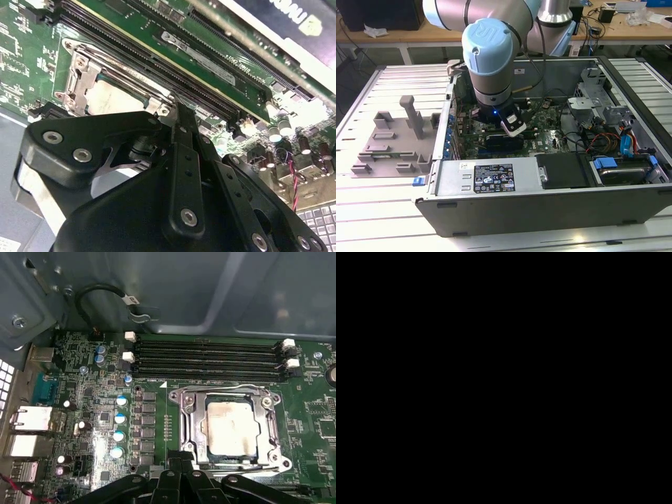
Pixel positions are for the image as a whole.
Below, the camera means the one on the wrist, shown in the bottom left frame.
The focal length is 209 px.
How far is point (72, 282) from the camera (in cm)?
14.7
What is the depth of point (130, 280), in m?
0.150
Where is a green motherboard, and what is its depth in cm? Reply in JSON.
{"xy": [99, 425], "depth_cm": 17.5}
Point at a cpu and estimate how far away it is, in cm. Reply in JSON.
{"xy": [230, 428], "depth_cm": 17.3}
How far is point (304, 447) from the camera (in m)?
0.179
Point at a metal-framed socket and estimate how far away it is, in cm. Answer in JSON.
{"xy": [184, 425], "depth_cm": 17.5}
